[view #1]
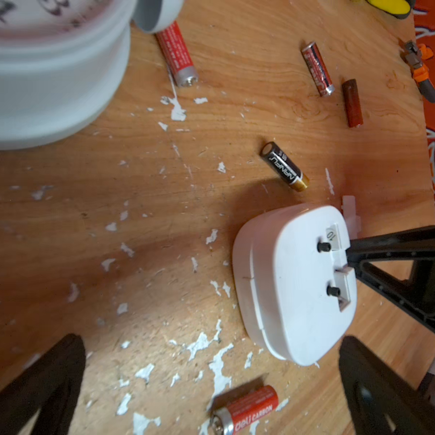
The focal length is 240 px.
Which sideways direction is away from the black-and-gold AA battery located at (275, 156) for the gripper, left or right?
Left
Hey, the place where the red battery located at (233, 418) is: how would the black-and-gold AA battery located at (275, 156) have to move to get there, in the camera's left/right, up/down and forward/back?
Left 3.4 cm, down 15.4 cm, back 3.7 cm
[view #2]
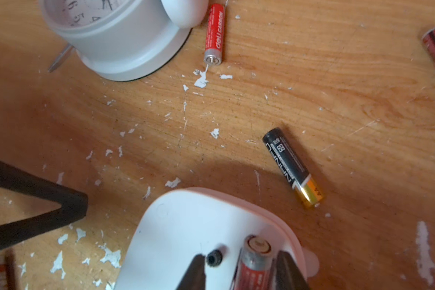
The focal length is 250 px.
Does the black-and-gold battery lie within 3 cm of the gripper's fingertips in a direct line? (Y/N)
N
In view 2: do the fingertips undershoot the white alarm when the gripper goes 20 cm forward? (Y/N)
N
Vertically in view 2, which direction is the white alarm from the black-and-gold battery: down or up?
Up
